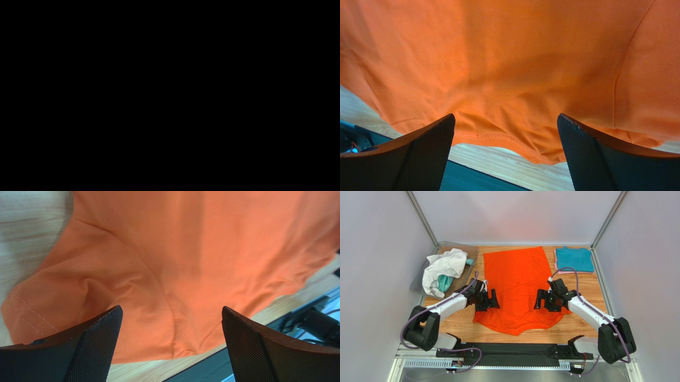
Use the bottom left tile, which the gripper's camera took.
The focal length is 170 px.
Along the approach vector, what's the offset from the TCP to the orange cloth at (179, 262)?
51 mm

